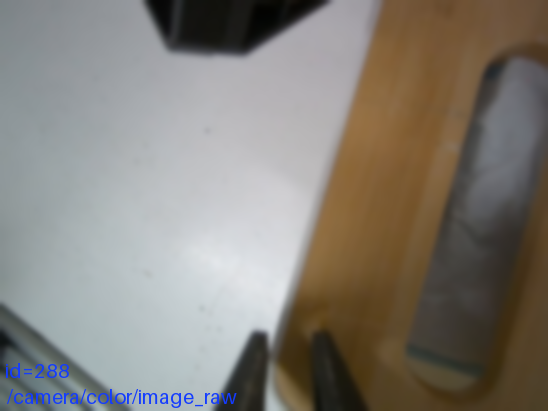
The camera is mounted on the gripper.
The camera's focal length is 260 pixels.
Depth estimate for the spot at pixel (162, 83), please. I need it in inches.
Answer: 8.7in, roughly.
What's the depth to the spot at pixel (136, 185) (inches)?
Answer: That's 9.2in.
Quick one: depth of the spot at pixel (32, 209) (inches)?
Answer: The camera is 10.5in from the spot at pixel (32, 209).
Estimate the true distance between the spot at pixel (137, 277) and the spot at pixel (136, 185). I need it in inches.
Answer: They're about 3.0in apart.
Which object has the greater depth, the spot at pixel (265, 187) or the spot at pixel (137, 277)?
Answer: The farther one is the spot at pixel (137, 277).
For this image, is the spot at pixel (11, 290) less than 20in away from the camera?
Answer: Yes.
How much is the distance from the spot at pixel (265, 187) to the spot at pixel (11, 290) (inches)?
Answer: Estimated: 11.4in.
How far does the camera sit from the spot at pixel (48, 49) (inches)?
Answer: 9.8in or so.
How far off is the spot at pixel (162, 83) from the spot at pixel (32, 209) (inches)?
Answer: Around 7.1in.
